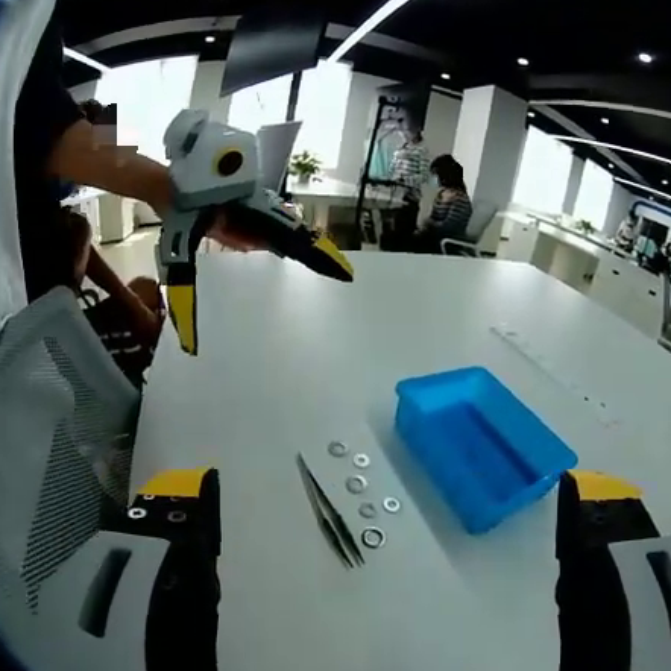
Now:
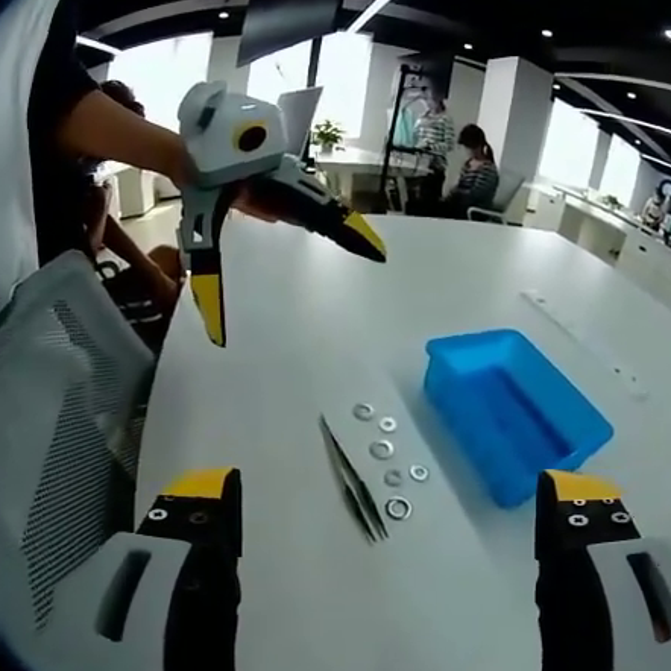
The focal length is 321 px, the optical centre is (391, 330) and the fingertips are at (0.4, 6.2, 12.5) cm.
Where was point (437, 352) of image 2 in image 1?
[406, 392]
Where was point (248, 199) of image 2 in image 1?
[224, 226]
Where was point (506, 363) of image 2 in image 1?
[474, 399]
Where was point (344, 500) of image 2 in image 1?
[322, 531]
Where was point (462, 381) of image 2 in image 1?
[430, 419]
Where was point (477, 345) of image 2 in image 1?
[444, 383]
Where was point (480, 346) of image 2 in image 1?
[447, 385]
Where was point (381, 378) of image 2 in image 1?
[355, 417]
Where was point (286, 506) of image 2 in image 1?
[267, 536]
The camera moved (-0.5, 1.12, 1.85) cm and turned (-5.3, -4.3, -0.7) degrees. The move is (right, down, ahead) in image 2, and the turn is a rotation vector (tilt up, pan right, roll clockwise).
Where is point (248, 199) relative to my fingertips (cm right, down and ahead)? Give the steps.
Same point in image 1: (224, 226)
Lens distortion: too large to triangulate
Depth by eye ≈ 24.8 cm
Right of the camera ≈ -12.8 cm
Down from the camera ≈ -11.6 cm
From the fingertips = (right, down, depth) - fingertips = (-12.8, -11.6, 24.8) - (0.4, 6.2, 12.5) = (-13.2, -17.8, 12.3) cm
Between the fingers? no
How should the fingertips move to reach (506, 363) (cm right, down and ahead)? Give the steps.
Same point in image 1: (474, 399)
Lens distortion: small
With the camera's turn undone = (474, 399) rotated by (5.3, 4.3, 0.7) degrees = (498, 371)
Parallax in x = 498 - 506 = -8 px, too small to triangulate
Depth by eye ≈ 35.0 cm
Right of the camera ≈ 13.1 cm
Down from the camera ≈ 3.8 cm
From the fingertips = (right, down, depth) - fingertips = (13.1, 3.8, 35.0) - (0.4, 6.2, 12.5) = (12.7, -2.4, 22.5) cm
Between the fingers? no
